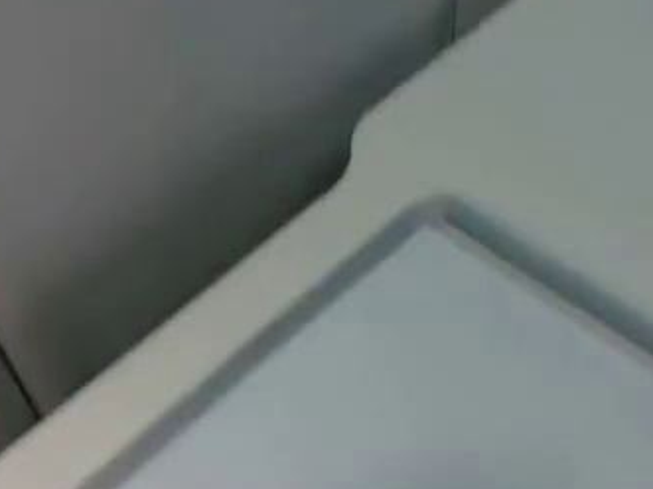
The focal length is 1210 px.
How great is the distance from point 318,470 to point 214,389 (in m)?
0.083

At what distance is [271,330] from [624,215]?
0.742 feet

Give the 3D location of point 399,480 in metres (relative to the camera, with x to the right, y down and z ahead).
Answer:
(0.039, 0.125, 0.632)

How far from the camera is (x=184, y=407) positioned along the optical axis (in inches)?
26.56

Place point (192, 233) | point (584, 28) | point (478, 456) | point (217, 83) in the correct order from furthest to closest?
point (584, 28) → point (192, 233) → point (217, 83) → point (478, 456)

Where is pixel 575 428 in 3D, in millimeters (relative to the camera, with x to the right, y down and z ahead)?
(133, 99, 643)

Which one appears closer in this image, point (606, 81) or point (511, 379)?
point (511, 379)

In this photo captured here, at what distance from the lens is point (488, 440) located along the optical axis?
2.107 ft

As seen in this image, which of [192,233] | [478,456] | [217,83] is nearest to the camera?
[478,456]

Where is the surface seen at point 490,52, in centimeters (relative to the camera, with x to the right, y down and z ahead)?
(11.1, -13.0, 83.6)

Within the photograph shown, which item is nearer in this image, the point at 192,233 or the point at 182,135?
the point at 182,135

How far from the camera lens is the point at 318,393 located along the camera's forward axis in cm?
66.9

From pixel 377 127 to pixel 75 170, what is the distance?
0.225 metres

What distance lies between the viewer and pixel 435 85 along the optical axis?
0.822 metres

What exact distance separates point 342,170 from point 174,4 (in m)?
0.250

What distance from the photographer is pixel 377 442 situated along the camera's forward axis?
25.46 inches

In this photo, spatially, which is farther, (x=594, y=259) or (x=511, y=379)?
(x=594, y=259)

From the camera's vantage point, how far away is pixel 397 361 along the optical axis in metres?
0.678

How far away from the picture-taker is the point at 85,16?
600mm

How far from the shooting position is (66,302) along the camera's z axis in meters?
0.720

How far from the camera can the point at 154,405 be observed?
68.1 centimetres

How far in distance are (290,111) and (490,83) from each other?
5.43 inches

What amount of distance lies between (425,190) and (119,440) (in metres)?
0.248
